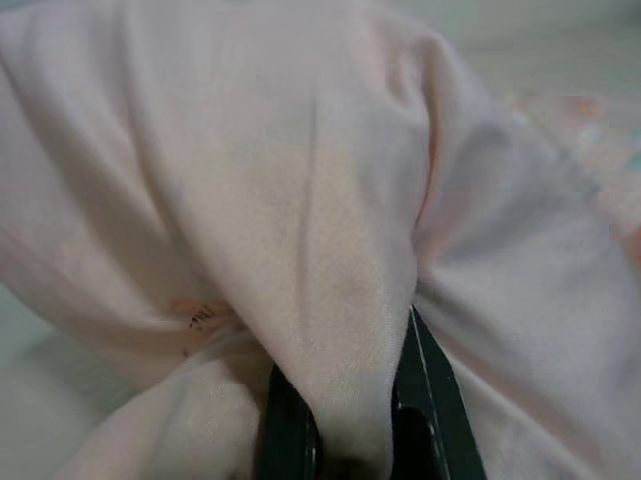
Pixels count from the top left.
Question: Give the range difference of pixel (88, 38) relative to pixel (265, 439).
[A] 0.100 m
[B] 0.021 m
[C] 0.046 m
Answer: C

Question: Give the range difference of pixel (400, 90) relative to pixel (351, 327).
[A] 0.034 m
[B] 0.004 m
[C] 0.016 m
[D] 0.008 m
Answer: A

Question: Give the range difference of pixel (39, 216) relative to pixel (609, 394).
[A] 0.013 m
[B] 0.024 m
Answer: B

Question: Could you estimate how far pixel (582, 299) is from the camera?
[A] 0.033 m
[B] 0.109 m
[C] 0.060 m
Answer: B

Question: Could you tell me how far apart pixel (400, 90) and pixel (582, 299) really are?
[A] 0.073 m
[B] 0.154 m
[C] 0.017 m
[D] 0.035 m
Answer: A

